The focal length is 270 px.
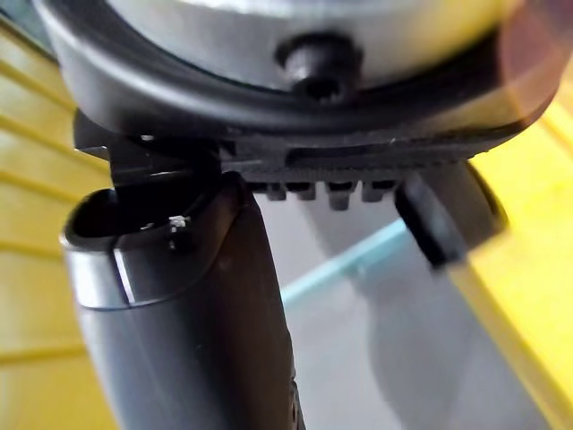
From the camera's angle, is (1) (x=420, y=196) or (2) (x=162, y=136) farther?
(1) (x=420, y=196)

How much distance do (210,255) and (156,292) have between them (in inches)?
0.53

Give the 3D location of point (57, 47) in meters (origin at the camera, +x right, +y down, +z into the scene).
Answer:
(-0.048, -0.035, 0.054)

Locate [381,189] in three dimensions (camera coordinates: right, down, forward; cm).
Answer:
(3.2, -1.1, 9.6)

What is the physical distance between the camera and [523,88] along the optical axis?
0.054 metres

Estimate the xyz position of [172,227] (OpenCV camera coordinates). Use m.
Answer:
(-0.027, 0.002, 0.060)

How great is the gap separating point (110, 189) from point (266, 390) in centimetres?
7.2

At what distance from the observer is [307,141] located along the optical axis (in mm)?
58

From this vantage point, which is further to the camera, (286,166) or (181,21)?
(286,166)

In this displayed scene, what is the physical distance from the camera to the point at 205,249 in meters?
0.063

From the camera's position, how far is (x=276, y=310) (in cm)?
9.1

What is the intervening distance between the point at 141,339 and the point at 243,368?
0.089 ft

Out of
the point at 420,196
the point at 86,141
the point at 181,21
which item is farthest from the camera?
the point at 420,196

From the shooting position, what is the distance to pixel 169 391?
6.4 cm

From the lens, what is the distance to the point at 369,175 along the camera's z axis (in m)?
0.085

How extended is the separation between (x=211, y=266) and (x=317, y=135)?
0.123ft

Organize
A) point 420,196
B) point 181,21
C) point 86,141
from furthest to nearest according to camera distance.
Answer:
point 420,196, point 86,141, point 181,21

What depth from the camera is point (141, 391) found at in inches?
2.55

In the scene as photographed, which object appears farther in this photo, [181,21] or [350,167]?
[350,167]

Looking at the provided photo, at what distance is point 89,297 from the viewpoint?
0.198ft

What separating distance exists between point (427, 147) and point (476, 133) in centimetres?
1.1

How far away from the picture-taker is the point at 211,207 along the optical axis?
0.066 meters
